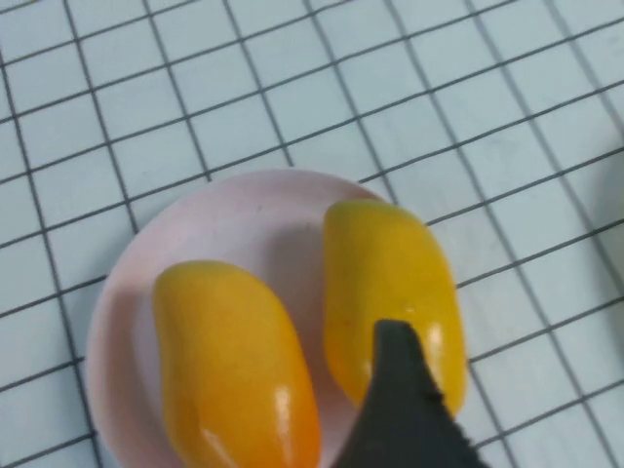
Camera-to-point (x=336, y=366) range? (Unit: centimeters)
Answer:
27.5 centimeters
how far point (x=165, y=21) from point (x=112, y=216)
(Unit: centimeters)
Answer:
13.7 centimeters
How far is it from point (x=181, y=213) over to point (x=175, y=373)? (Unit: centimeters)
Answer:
10.0 centimeters
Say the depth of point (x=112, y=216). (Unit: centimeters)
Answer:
34.6 centimeters
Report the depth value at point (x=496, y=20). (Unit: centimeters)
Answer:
38.8 centimeters
